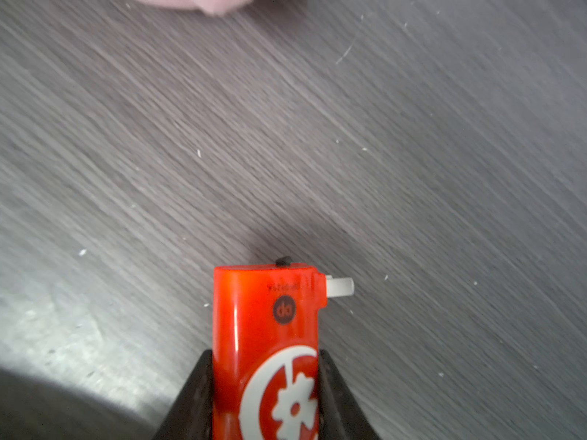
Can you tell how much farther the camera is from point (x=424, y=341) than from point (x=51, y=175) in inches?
1.3 inches.
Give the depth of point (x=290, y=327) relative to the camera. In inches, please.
2.8 inches.
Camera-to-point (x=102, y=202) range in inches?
3.8 inches.
